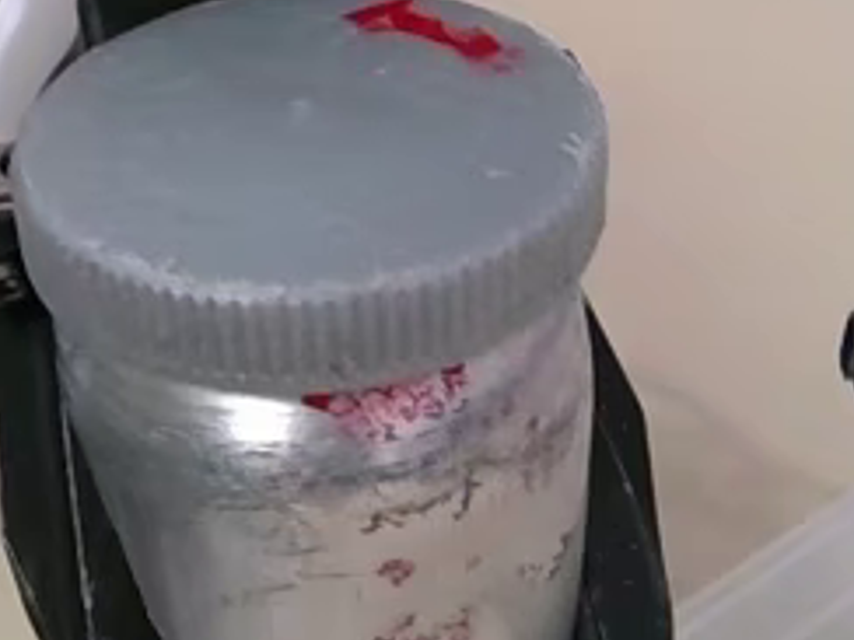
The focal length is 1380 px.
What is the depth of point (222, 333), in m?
0.089
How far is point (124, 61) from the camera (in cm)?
11.9
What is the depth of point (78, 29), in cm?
15.9
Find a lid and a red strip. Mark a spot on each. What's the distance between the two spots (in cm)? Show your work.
Lid: pixel (306, 190), depth ≈ 9.6 cm
Red strip: pixel (397, 15), depth ≈ 12.1 cm
Difference in the image plane ≈ 1.8 cm
Depth difference = 12.1 - 9.6 = 2.5 cm
Distance = sqrt(difference in the image plane^2 + depth difference^2) = sqrt(1.8^2 + 2.5^2) = 3.1 cm
